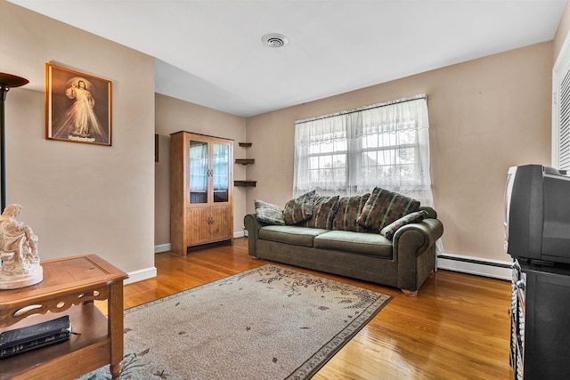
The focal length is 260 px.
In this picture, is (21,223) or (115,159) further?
(115,159)

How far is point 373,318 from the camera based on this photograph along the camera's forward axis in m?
2.04

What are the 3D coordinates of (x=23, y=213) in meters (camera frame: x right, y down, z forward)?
(-2.19, 0.19, 2.18)

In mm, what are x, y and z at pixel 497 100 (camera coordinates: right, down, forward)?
(2346, -993, 2869)

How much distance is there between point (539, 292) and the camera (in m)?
1.02

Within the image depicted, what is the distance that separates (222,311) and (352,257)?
1.45 m

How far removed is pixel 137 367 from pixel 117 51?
9.50ft

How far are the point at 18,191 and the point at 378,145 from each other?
3.90 meters

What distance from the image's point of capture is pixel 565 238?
104cm

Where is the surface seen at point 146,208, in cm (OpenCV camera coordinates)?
(-158, 21, 297)

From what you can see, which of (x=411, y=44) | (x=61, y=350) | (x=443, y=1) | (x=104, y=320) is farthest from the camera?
(x=411, y=44)

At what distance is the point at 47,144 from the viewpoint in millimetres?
2301

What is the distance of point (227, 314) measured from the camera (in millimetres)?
2082

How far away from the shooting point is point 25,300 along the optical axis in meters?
1.09

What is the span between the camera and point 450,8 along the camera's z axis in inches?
83.7

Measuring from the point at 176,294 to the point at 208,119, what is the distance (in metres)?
3.29

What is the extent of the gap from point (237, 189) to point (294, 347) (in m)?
3.98

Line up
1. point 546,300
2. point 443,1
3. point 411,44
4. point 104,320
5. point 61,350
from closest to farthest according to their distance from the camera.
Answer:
point 546,300 < point 61,350 < point 104,320 < point 443,1 < point 411,44

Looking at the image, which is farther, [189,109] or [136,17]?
[189,109]

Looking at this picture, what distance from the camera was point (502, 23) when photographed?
2.34 m

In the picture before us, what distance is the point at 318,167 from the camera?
14.3ft

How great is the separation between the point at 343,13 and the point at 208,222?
3374mm

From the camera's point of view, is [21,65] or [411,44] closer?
[21,65]
